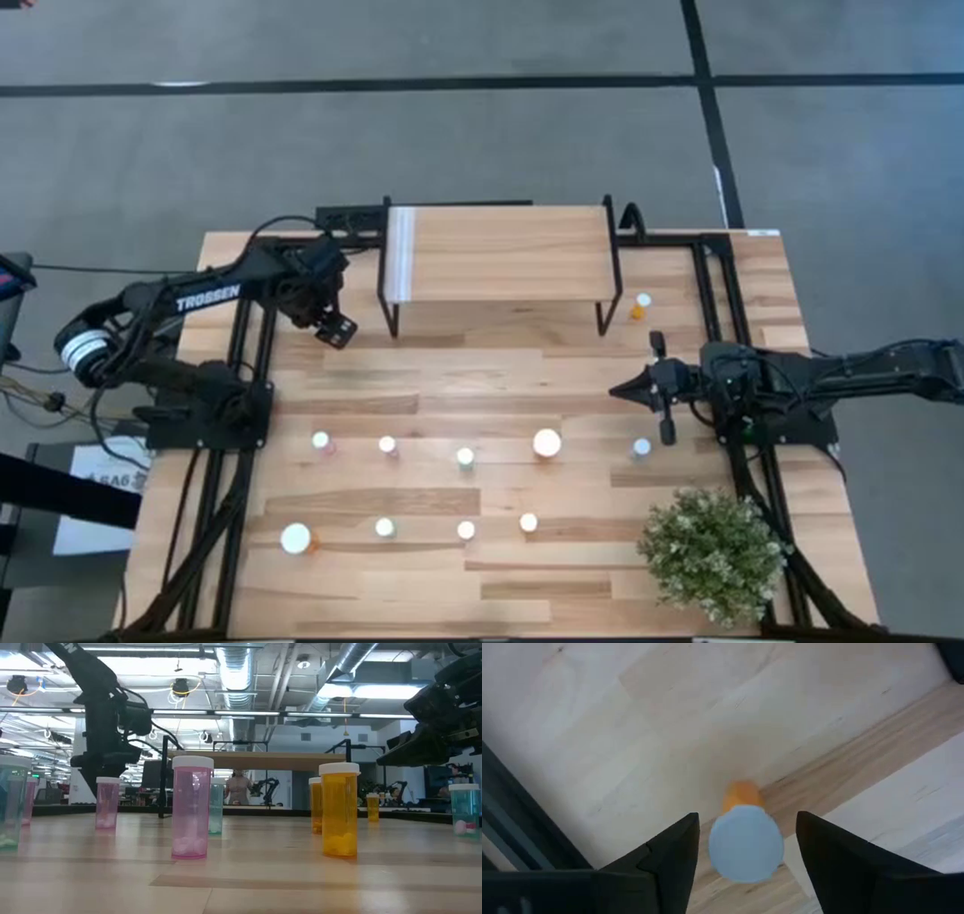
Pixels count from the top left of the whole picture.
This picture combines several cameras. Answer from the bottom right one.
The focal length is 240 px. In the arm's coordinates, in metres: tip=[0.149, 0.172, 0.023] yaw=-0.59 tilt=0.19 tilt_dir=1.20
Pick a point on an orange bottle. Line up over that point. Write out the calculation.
Orange bottle: pixel (744, 834)
Where the gripper would land: (748, 823)
Gap right in the picture ≈ -0.002 m
Gap up in the picture ≈ 0.005 m, ignoring height (the point only appears below the landing spot because of the viewpoint)
Picture right, in the arm's axes = (cos(yaw), sin(yaw)) = (cos(-0.59), sin(-0.59)) = (0.831, -0.556)
Picture up, in the arm's axes = (-sin(yaw), cos(yaw)) = (0.556, 0.831)
Move = gap right · picture right + gap up · picture up = -0.002 · (0.831, -0.556) + 0.005 · (0.556, 0.831) = (0.001, 0.005) m
Target = tip + move = (0.149, 0.172) + (0.001, 0.005) = (0.150, 0.177) m
Distance to move = √(0.001² + 0.005²) = 0.005 m
Already lined up (within 0.02 m)? 0.005 < 0.02, so yes
